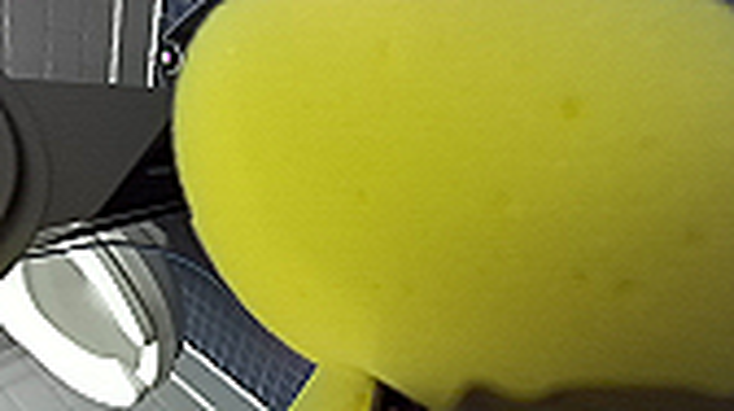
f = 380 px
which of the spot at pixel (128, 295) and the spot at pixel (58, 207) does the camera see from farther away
The spot at pixel (128, 295)

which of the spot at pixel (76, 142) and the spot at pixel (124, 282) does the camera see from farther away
The spot at pixel (124, 282)

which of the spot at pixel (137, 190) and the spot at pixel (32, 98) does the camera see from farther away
The spot at pixel (137, 190)

